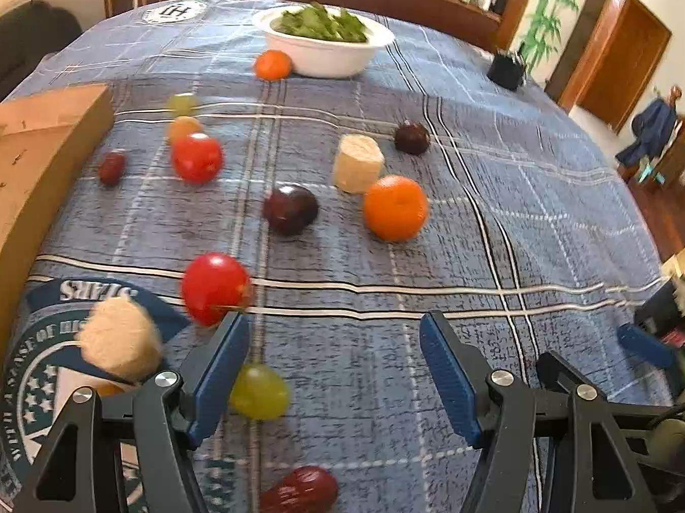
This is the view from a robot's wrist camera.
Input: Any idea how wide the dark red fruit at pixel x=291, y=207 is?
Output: roughly 2.8 cm
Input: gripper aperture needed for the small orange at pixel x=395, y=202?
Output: roughly 3.5 cm
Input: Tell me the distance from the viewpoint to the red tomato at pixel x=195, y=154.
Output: roughly 16.8 cm
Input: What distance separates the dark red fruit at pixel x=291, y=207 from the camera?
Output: roughly 15.9 cm
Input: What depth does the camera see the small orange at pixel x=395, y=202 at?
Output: roughly 16.0 cm
